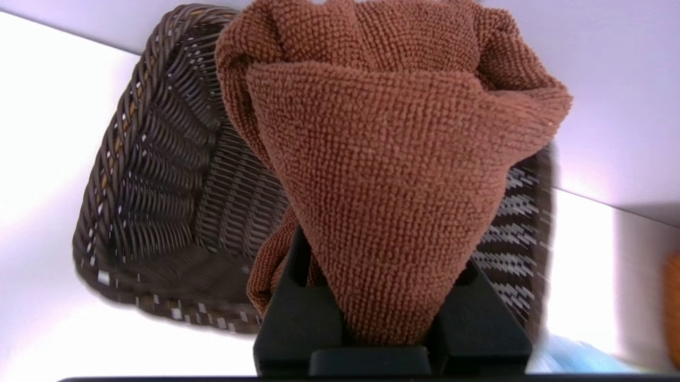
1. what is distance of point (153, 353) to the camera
26.8 centimetres.
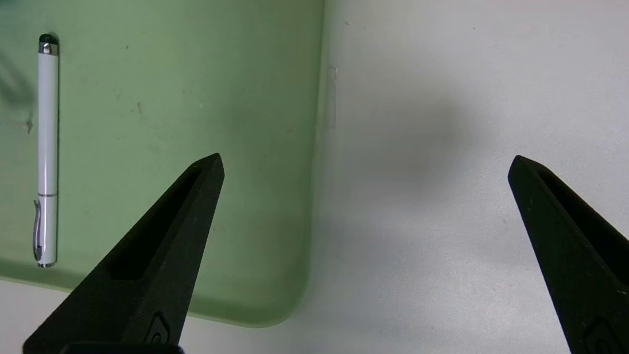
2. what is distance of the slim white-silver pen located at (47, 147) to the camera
22.7 centimetres.
